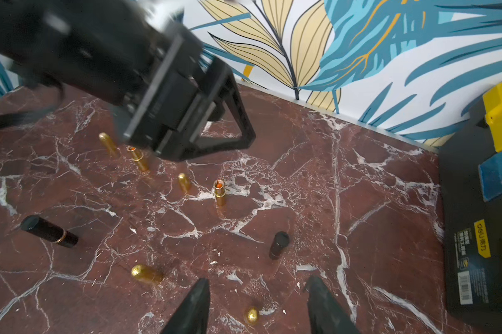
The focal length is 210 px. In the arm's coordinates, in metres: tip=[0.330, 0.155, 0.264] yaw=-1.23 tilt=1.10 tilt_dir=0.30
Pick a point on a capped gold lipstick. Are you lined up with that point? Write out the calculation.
Capped gold lipstick: at (252, 314)
Going straight down, the gripper lands at: (243, 319)
Offset right in the picture ~ 0.009 m
Offset up in the picture ~ 0.001 m
Picture right, in the arm's axes = (cos(yaw), sin(yaw)) = (cos(-1.23), sin(-1.23)) = (0.334, -0.942)
Picture up, in the arm's axes = (-sin(yaw), cos(yaw)) = (0.942, 0.334)
Move = offset right * picture right + offset up * picture up = 0.009 * (0.334, -0.942) + 0.001 * (0.942, 0.334) = (0.004, -0.008) m
Target = tip + move = (0.330, 0.155) + (0.004, -0.008) = (0.334, 0.147) m
Distance to move = sqrt(0.004**2 + (-0.008)**2) = 0.009 m
Lined up (within 0.02 m)? 0.009 < 0.02, so yes
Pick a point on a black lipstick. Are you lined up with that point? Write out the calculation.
Black lipstick: at (49, 232)
Going straight down, the gripper lands at: (243, 319)
Offset right in the picture ~ -0.268 m
Offset up in the picture ~ 0.084 m
Picture right, in the arm's axes = (cos(yaw), sin(yaw)) = (cos(-1.23), sin(-1.23)) = (0.334, -0.942)
Picture up, in the arm's axes = (-sin(yaw), cos(yaw)) = (0.942, 0.334)
Move = offset right * picture right + offset up * picture up = -0.268 * (0.334, -0.942) + 0.084 * (0.942, 0.334) = (-0.010, 0.281) m
Target = tip + move = (0.330, 0.155) + (-0.010, 0.281) = (0.320, 0.436) m
Distance to move = sqrt((-0.010)**2 + 0.281**2) = 0.281 m
Lined up (within 0.02 m)? 0.281 >= 0.02, so no
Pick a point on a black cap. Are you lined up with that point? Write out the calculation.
Black cap: at (279, 246)
Going straight down, the gripper lands at: (243, 319)
Offset right in the picture ~ 0.042 m
Offset up in the picture ~ 0.072 m
Picture right, in the arm's axes = (cos(yaw), sin(yaw)) = (cos(-1.23), sin(-1.23)) = (0.334, -0.942)
Picture up, in the arm's axes = (-sin(yaw), cos(yaw)) = (0.942, 0.334)
Move = offset right * picture right + offset up * picture up = 0.042 * (0.334, -0.942) + 0.072 * (0.942, 0.334) = (0.082, -0.016) m
Target = tip + move = (0.330, 0.155) + (0.082, -0.016) = (0.412, 0.139) m
Distance to move = sqrt(0.082**2 + (-0.016)**2) = 0.084 m
Lined up (within 0.02 m)? 0.084 >= 0.02, so no
